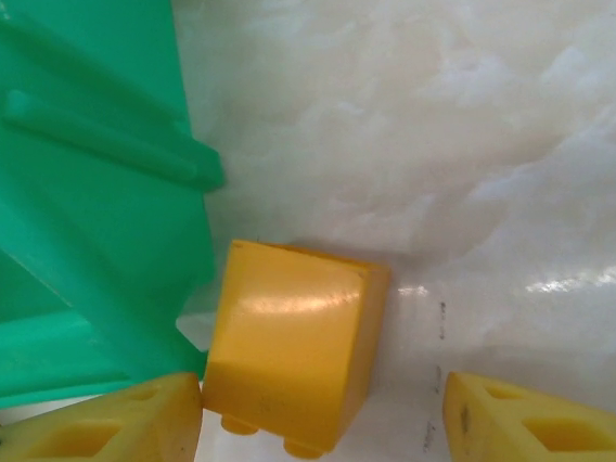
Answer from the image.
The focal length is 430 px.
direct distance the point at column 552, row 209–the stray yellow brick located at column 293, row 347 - 7 cm
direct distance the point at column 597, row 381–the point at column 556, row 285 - 2 cm
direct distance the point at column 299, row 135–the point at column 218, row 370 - 7 cm
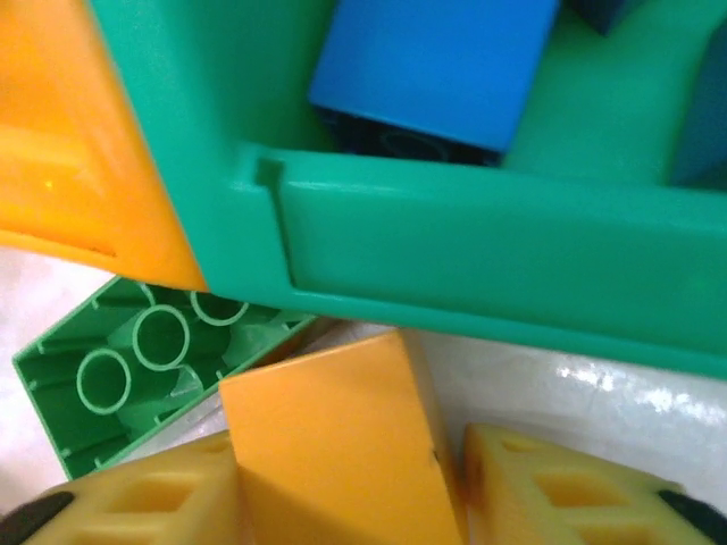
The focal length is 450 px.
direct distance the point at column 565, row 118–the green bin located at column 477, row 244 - 6 cm
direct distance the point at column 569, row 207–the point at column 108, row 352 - 9 cm
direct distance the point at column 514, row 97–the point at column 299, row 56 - 3 cm
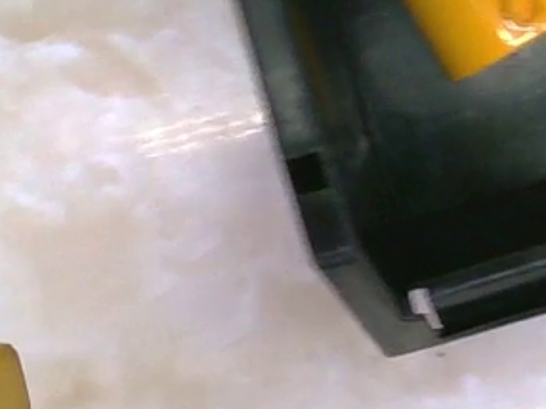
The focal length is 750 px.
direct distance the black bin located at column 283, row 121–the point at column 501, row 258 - 6 cm
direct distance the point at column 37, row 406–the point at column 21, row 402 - 15 cm
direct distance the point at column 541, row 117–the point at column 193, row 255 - 11 cm
